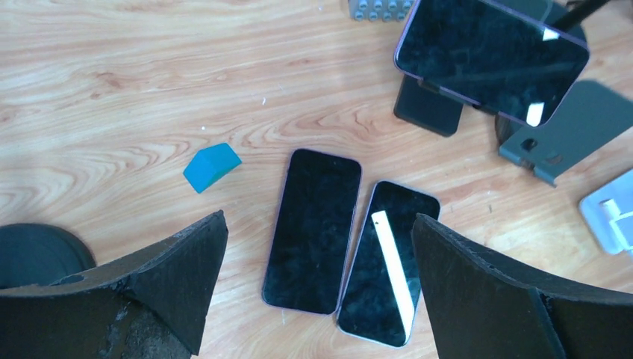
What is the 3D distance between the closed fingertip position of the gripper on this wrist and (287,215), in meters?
0.152

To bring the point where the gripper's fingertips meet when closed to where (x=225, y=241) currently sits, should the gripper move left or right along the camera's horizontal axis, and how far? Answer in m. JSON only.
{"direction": "left", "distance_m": 0.043}

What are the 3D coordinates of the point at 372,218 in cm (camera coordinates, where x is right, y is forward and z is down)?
(4.8, 30.8, 3.5)

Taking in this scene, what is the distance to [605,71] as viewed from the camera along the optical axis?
0.397 metres

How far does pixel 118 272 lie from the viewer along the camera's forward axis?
0.080 metres

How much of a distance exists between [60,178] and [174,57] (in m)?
0.151

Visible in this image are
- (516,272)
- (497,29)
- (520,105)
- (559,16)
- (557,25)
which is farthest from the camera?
(559,16)

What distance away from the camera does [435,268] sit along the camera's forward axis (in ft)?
0.393

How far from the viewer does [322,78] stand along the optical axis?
337 mm

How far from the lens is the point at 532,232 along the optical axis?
34.0 cm

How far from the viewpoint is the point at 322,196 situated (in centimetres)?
30.5

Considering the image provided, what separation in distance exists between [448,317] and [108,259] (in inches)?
11.13

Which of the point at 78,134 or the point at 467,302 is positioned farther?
the point at 78,134

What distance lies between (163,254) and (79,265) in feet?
0.743

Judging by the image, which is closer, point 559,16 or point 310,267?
point 310,267

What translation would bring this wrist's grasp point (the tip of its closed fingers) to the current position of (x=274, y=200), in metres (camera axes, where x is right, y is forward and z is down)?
(-0.044, 0.157, 0.000)

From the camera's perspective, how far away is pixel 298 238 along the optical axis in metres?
0.295

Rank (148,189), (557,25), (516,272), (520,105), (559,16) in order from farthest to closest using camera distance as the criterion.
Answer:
(559,16), (557,25), (148,189), (520,105), (516,272)

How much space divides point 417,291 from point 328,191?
0.414 ft

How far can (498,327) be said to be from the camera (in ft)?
0.257

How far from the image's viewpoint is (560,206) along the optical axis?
35.1cm

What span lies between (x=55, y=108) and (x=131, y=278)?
0.306 meters

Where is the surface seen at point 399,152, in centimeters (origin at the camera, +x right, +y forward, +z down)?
(8.0, 33.5, -3.0)

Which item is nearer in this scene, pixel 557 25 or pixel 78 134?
pixel 78 134

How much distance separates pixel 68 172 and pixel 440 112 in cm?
36.0

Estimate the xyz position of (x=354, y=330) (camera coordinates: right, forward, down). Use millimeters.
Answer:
(29, 288, 133)

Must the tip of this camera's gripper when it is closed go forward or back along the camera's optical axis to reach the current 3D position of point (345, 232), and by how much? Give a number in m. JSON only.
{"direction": "forward", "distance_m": 0.152}
